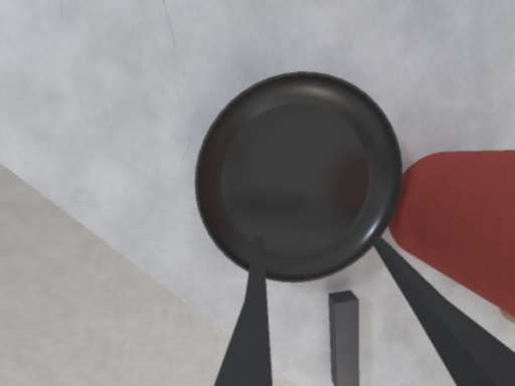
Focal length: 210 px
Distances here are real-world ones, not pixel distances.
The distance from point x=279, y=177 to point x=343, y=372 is 22.9 centimeters.
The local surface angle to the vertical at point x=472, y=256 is 1 degree.
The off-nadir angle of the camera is 12 degrees.
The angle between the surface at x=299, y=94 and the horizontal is 32 degrees.
